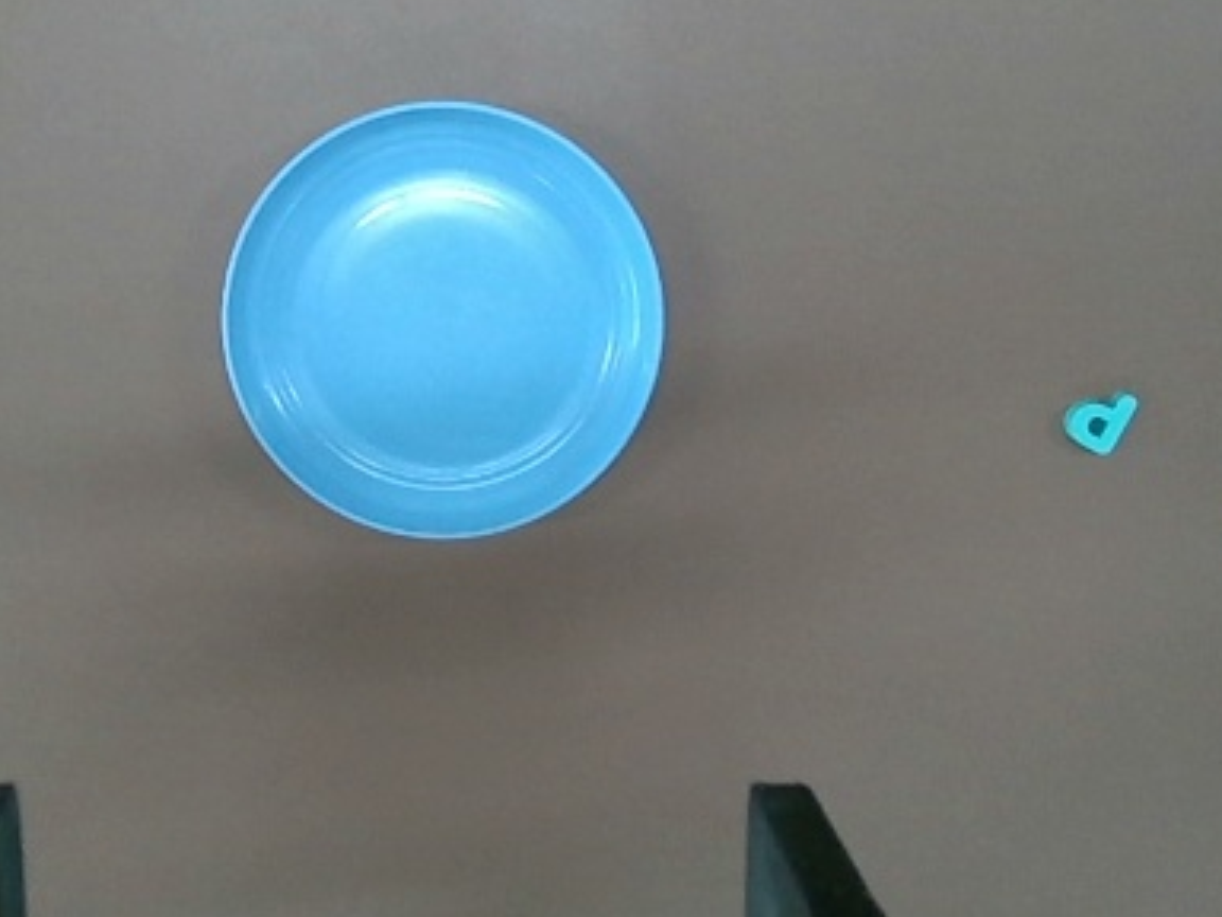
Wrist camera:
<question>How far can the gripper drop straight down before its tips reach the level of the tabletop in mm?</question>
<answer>416 mm</answer>
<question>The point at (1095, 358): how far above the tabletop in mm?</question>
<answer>0 mm</answer>
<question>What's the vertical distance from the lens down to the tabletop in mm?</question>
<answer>570 mm</answer>
